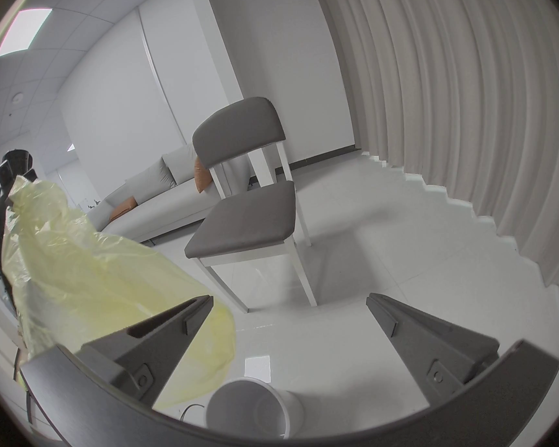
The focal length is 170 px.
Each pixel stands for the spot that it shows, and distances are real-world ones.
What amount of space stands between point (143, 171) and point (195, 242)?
6.368 feet

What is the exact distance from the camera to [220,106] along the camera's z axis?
62.24 inches

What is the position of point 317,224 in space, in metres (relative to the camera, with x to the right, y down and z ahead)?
(0.252, 0.006, 1.095)

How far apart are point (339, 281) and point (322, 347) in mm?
295

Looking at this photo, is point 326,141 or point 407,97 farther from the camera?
point 326,141

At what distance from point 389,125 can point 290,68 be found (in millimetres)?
1216

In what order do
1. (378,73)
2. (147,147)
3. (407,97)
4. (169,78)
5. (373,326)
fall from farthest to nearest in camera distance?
(147,147), (169,78), (378,73), (407,97), (373,326)

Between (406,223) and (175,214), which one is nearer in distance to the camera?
(406,223)

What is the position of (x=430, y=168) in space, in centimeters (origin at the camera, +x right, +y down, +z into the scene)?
(104.6, -36.9, 86.1)

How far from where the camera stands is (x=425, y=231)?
2.343 feet

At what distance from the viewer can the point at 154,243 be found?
1.721 m

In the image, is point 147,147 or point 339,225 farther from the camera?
point 147,147

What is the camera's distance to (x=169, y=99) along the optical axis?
4.831 ft

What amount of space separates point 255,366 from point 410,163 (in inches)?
64.17

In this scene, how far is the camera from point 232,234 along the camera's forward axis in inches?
19.36

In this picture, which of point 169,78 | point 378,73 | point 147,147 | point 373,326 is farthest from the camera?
point 147,147

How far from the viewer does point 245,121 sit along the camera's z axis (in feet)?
1.910

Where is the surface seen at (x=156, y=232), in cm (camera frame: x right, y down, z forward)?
(-127.7, 10.6, 153.0)

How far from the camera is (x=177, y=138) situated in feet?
5.709

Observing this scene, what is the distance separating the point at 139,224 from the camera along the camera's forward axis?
58.00 inches

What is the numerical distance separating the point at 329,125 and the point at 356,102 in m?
0.433

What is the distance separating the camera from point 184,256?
1315mm

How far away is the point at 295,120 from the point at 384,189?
4.241ft
